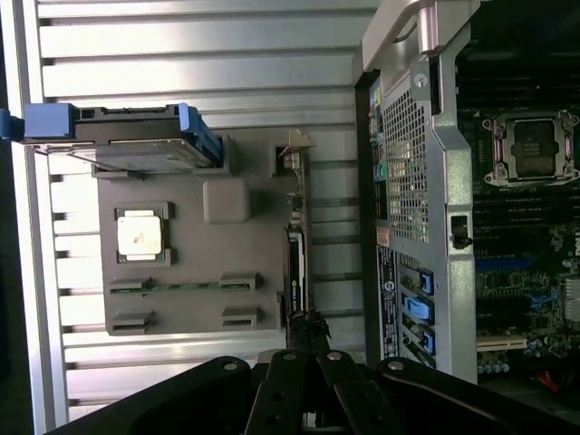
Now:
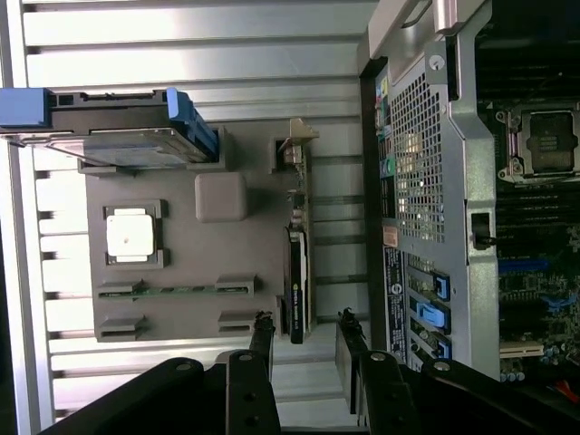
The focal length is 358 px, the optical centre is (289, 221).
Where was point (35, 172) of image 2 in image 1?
[50, 176]
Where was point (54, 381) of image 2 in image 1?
[68, 372]
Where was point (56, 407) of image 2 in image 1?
[69, 397]
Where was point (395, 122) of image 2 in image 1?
[387, 131]
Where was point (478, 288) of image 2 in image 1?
[456, 283]
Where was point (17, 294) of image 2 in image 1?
[33, 290]
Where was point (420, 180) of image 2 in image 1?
[411, 185]
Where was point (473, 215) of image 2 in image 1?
[453, 217]
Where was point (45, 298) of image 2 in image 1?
[59, 294]
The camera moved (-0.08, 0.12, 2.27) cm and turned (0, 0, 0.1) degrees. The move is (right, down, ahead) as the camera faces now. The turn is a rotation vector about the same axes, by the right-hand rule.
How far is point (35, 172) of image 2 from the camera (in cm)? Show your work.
In image 1: (50, 176)
Lens distortion: small
Corrected for the turn = (50, 176) rotated by (0, 0, -0.1) degrees = (50, 176)
Shift in x = 50 − 35 = 15 px
Pixels from centre = 50 − 289 = -239 px
Depth = (focal length × move right − pixels from centre × move ahead) ÷ shift = (358 × (-0.08) − (-239) × 2.27) ÷ 15 = (-28.64 − (-542.53)) ÷ 15 = 513.89 ÷ 15 = 34.3 cm
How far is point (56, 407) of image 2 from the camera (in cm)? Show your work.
In image 1: (69, 397)
Lens distortion: small
Corrected for the turn = (69, 397) rotated by (0, 0, -0.1) degrees = (69, 397)
Shift in x = 69 − 56 = 13 px
Pixels from centre = 69 − 289 = -220 px
Depth = (focal length × move right − pixels from centre × move ahead) ÷ shift = (358 × (-0.08) − (-220) × 2.27) ÷ 13 = (-28.64 − (-499.4)) ÷ 13 = 470.76 ÷ 13 = 36.2 cm
